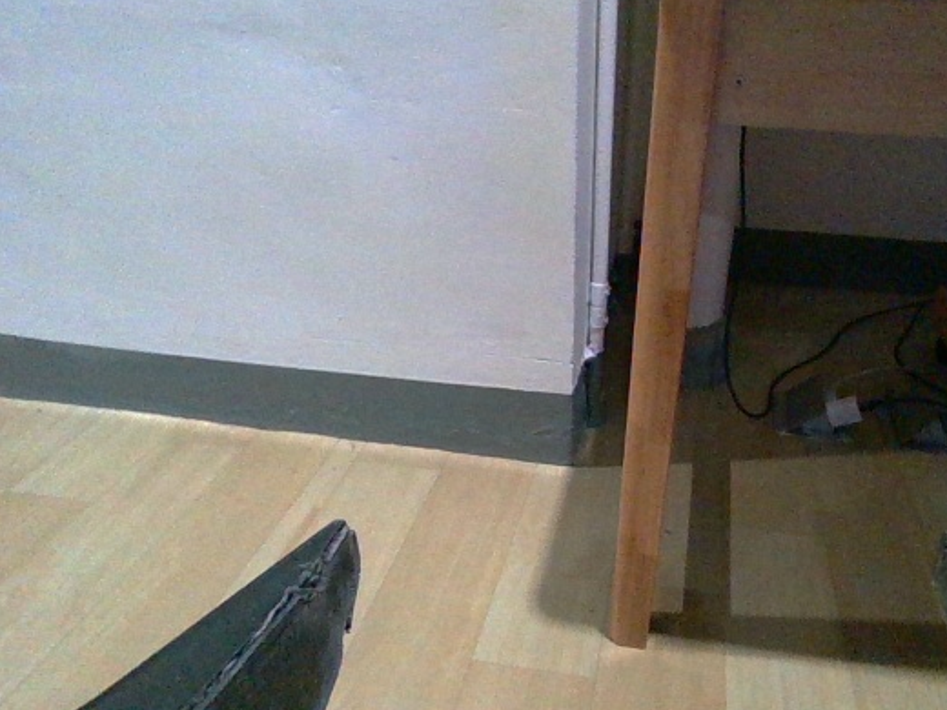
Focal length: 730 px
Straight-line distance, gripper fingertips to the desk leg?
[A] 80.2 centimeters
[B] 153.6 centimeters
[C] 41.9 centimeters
C
